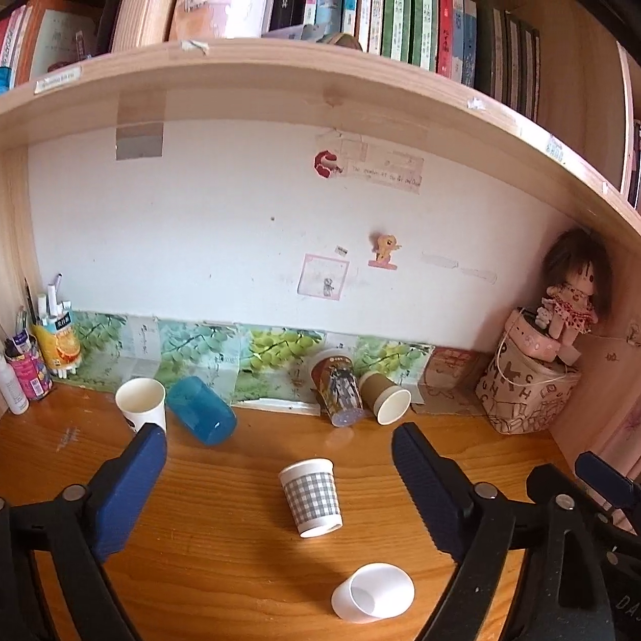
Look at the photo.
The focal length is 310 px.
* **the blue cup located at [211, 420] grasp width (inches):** 2.7
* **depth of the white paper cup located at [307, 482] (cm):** 34.8
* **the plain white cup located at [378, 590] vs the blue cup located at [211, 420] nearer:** plain white cup
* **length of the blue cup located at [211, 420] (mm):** 117
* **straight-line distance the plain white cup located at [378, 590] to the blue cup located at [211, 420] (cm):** 32.3
